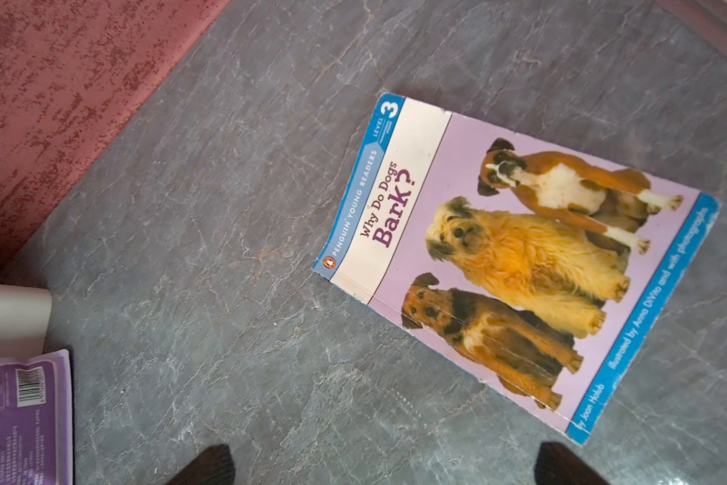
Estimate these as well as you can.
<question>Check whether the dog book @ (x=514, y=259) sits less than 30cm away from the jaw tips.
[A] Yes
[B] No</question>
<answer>[A] Yes</answer>
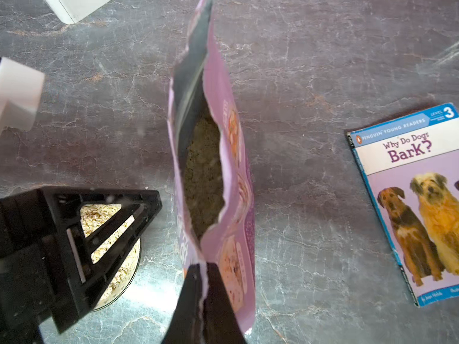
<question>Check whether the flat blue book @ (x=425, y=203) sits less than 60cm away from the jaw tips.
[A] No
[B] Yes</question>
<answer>[B] Yes</answer>
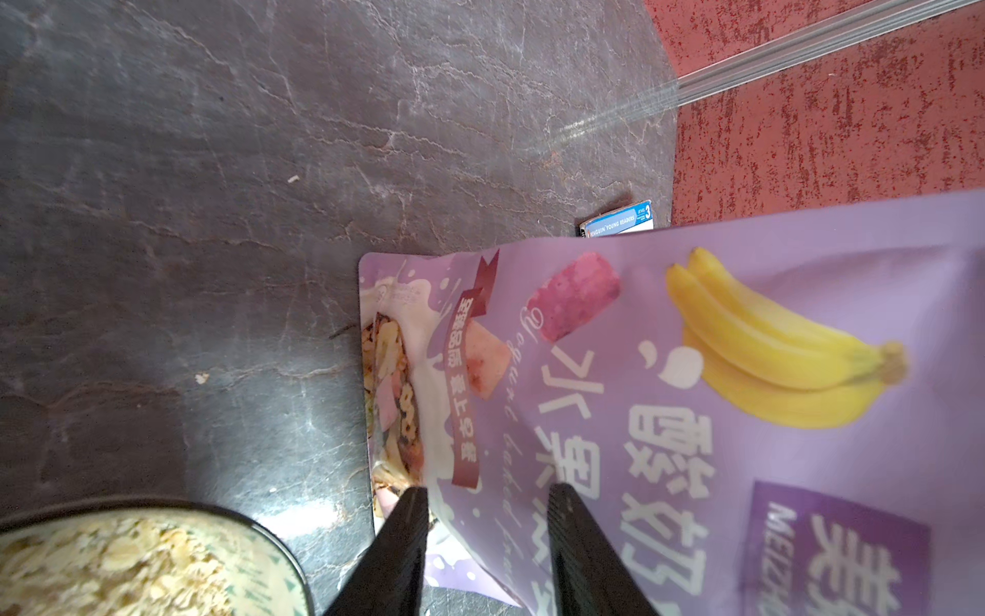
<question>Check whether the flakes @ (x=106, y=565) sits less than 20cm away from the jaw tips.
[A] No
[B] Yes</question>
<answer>[B] Yes</answer>
